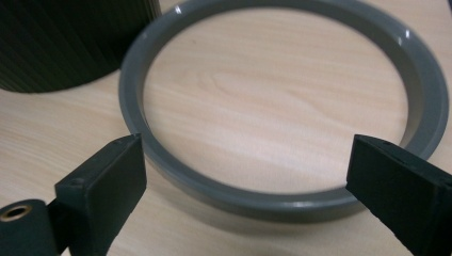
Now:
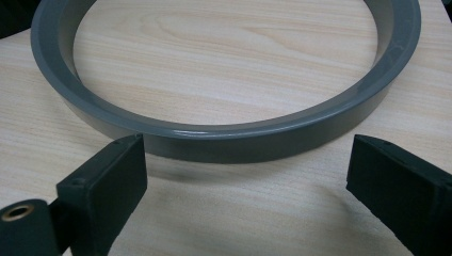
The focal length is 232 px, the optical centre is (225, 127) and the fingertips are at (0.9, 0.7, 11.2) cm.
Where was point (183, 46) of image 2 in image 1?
[235, 105]
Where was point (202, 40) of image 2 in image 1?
[250, 100]
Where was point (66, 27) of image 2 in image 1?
[141, 75]
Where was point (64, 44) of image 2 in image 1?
[138, 91]
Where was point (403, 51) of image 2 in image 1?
[435, 130]
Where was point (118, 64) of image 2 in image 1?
[180, 118]
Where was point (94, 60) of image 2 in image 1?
[159, 112]
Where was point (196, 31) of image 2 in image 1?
[246, 91]
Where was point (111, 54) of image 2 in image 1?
[174, 108]
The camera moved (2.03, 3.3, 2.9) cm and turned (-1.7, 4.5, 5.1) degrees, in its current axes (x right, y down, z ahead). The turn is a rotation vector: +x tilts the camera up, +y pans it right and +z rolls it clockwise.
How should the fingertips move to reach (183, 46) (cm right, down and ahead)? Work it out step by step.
In image 1: (235, 105)
Lens distortion: small
Without the rotation = (235, 105) rotated by (1.7, -4.5, -5.1) degrees = (214, 98)
Shift in y = 98 - 46 = 52 px
Pixels from centre = 98 - 127 = -29 px
Depth = (focal length · move down - pixels from centre · move ahead) / shift = (232 · 3.3 - (-29) · 2.9) / 52 = (765.6 - (-84.1)) / 52 = 849.7 / 52 = 16.3 cm
Right of the camera = (x - centre x) · depth / focal length = (183 - 225) · 16.3 / 232 = -3.0 cm
Down from the camera = (y - centre y) · depth / focal length = (46 - 127) · 16.3 / 232 = -5.7 cm
Offset = (right, down, depth) - fingertips = (-3.0, -5.7, 16.3) - (0.9, 0.7, 11.2) = (-3.9, -6.4, 5.1) cm
Would closing now pinch that exact spot? no
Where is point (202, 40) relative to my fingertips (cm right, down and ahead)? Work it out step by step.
In image 1: (250, 100)
Lens distortion: small
Without the rotation = (250, 100) rotated by (1.7, -4.5, -5.1) degrees = (229, 92)
Shift in y = 92 - 40 = 52 px
Pixels from centre = 92 - 127 = -35 px
Depth = (focal length · move down - pixels from centre · move ahead) / shift = (232 · 3.3 - (-35) · 2.9) / 52 = (765.6 - (-101.5)) / 52 = 867.1 / 52 = 16.7 cm
Right of the camera = (x - centre x) · depth / focal length = (202 - 225) · 16.7 / 232 = -1.7 cm
Down from the camera = (y - centre y) · depth / focal length = (40 - 127) · 16.7 / 232 = -6.3 cm
Offset = (right, down, depth) - fingertips = (-1.7, -6.3, 16.7) - (0.9, 0.7, 11.2) = (-2.6, -7.0, 5.5) cm
Would closing now pinch that exact spot? no
